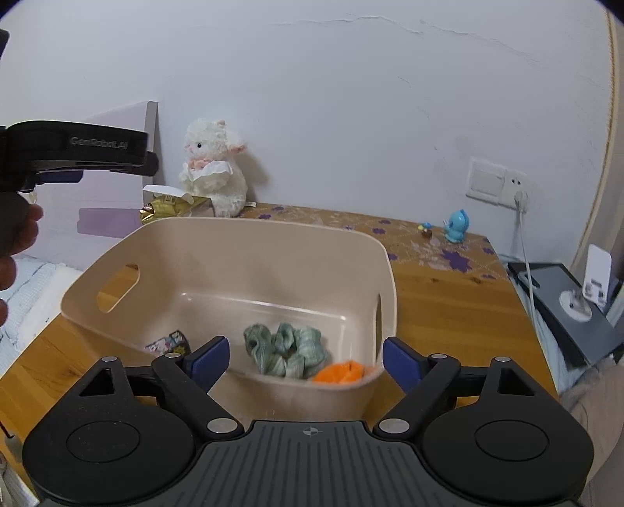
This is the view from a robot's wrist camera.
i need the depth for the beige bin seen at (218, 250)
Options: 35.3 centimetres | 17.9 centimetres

35.3 centimetres

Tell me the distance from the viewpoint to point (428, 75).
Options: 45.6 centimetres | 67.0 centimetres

45.6 centimetres

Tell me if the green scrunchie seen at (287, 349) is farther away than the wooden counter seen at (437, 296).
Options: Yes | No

No

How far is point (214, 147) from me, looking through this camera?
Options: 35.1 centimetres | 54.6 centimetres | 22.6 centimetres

54.6 centimetres

